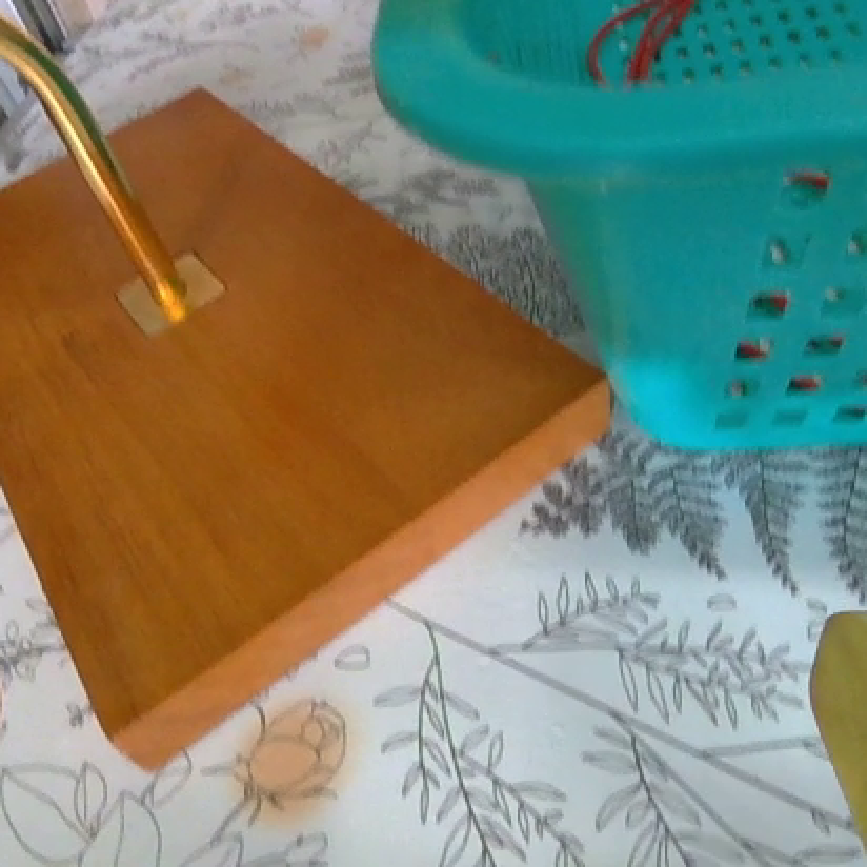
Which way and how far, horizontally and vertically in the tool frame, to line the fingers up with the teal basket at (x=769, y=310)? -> right by 5.8 centimetres, up by 2.4 centimetres
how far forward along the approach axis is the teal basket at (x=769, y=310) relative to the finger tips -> 4.9 centimetres
